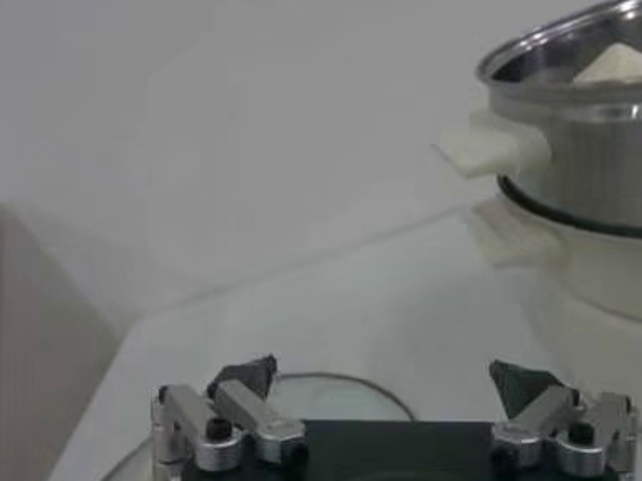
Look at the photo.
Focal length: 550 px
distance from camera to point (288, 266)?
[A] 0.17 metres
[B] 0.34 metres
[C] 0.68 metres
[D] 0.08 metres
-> [C]
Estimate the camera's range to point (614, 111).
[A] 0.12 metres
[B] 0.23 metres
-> [B]
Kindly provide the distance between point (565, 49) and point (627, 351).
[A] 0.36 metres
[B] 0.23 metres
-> [B]
